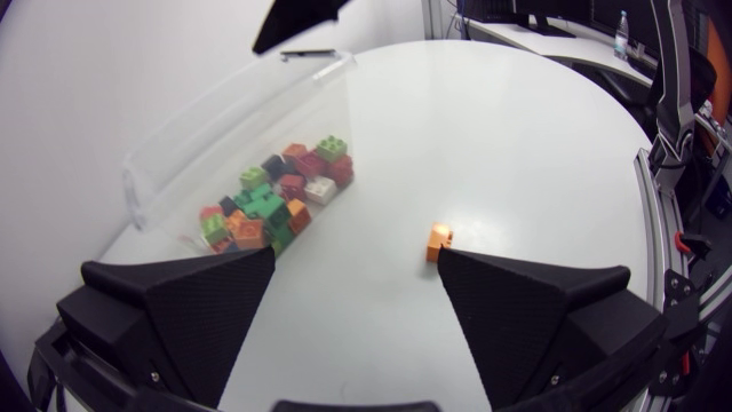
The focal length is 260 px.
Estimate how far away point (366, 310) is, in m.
0.247
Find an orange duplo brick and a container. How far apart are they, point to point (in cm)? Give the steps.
Orange duplo brick: at (440, 236), depth ≈ 25.7 cm
Container: at (240, 172), depth ≈ 21.7 cm
Difference across the image ≈ 20.3 cm
Depth difference = 25.7 − 21.7 = 4.0 cm
Straight-line distance = √(difference across the image² + depth difference²) = √(20.3² + 4.0²) = 20.7 cm
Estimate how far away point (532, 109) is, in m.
0.438
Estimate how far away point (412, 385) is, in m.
0.184
